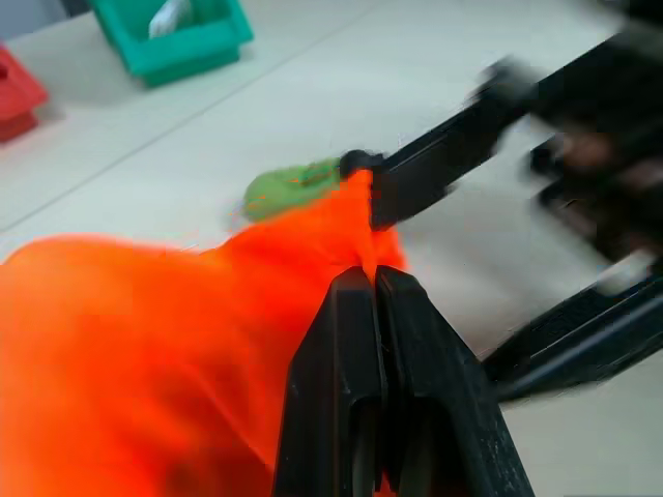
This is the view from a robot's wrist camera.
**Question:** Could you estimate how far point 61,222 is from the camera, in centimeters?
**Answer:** 26.6 cm.

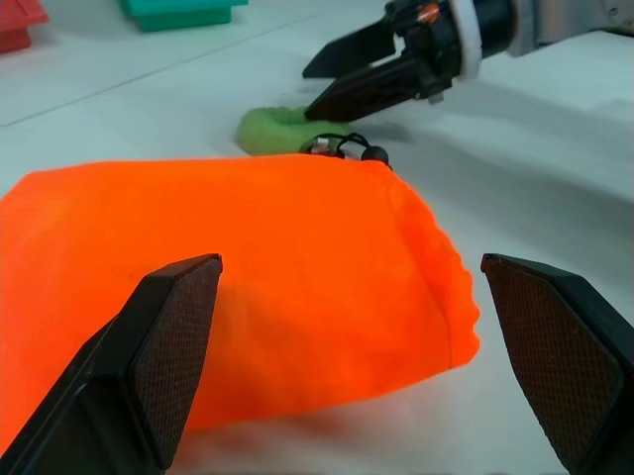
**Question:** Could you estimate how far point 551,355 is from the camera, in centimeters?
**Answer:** 7.2 cm.

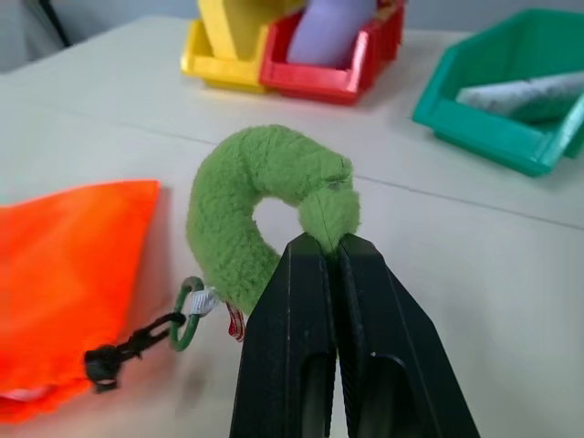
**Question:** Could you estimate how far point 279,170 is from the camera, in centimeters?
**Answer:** 10.6 cm.

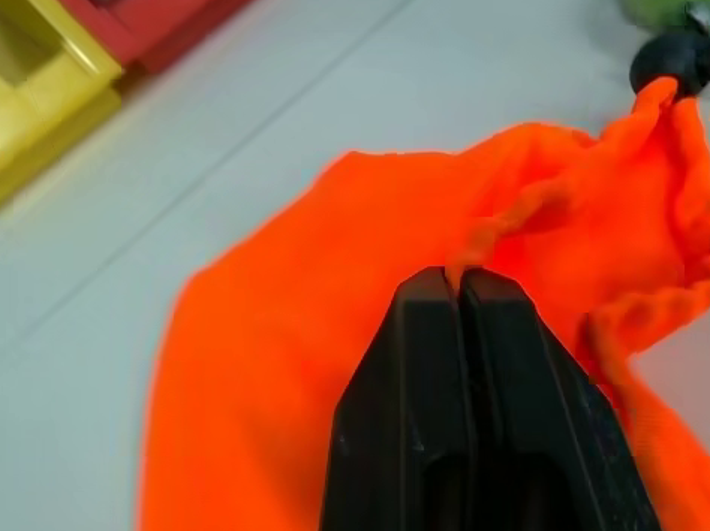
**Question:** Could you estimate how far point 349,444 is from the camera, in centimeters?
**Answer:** 6.5 cm.

